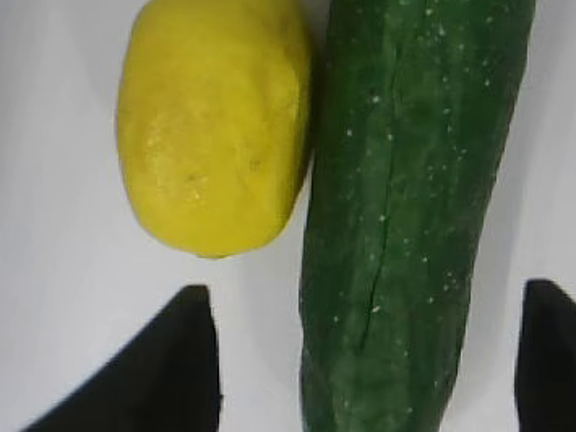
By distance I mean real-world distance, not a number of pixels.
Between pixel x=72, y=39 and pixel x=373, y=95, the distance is 98 millimeters.
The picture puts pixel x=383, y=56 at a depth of 157 millimeters.
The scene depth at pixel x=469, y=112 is 159 millimeters.
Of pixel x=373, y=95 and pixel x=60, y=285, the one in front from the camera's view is pixel x=373, y=95.
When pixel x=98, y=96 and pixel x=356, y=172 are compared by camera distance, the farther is pixel x=98, y=96.
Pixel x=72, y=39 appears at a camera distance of 220 millimeters.
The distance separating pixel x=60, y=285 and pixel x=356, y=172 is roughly 117 millimeters.
